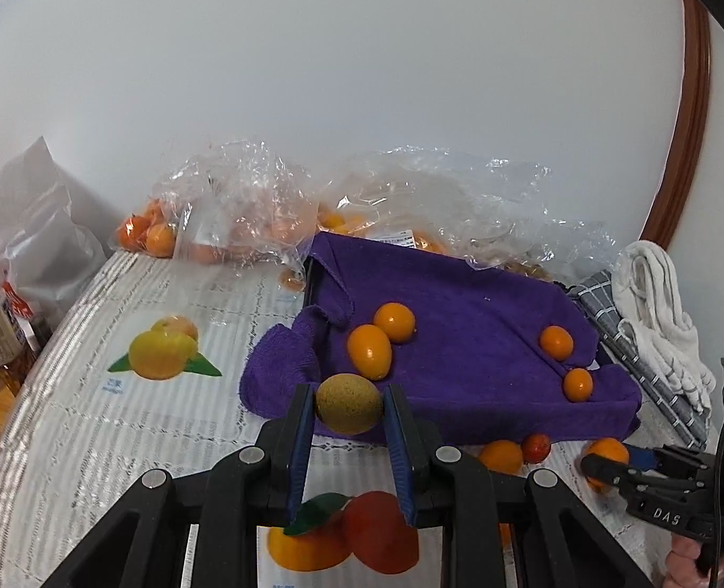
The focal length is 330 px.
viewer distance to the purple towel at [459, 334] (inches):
11.8
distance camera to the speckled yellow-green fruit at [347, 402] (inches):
4.5
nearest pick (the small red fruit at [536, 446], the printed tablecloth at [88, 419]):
printed tablecloth
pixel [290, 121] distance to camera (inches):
14.5
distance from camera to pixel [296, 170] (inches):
13.8
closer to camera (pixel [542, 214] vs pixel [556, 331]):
pixel [556, 331]
